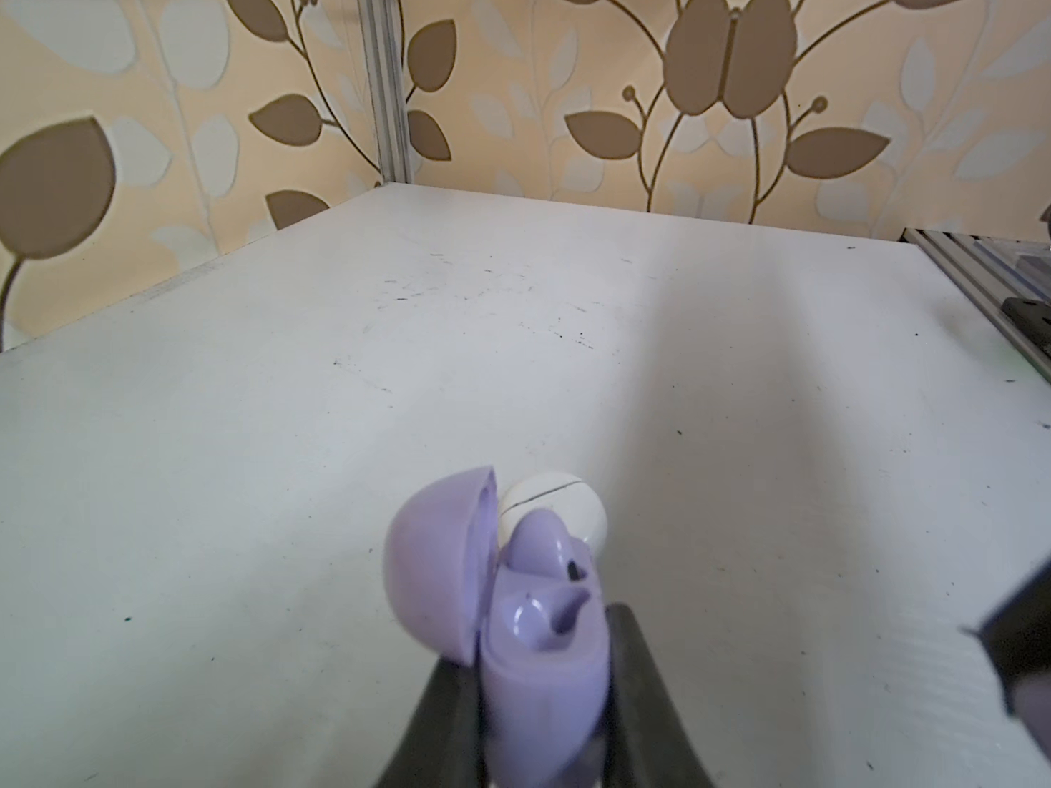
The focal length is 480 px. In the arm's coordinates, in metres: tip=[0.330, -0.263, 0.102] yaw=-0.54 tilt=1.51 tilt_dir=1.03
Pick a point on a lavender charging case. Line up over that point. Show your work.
Lavender charging case: at (507, 611)
Spot straight below the gripper: (543, 634)
Offset right in the image ≈ -0.006 m
Offset up in the image ≈ -0.006 m (measured parallel to the ground, though from here the point appears above the landing spot)
Image right, in the arm's axes = (cos(yaw), sin(yaw)) = (cos(-0.54), sin(-0.54)) = (0.858, -0.514)
Image up, in the arm's axes = (-sin(yaw), cos(yaw)) = (0.514, 0.858)
Move = offset right × image right + offset up × image up = -0.006 × (0.858, -0.514) + (-0.006) × (0.514, 0.858) = (-0.008, -0.002) m
New position = tip + move = (0.330, -0.263) + (-0.008, -0.002) = (0.322, -0.265) m
Length of the move = √((-0.008)² + (-0.002)²) = 0.008 m
Already lined up (within 0.02 m)? 0.008 < 0.02, so yes
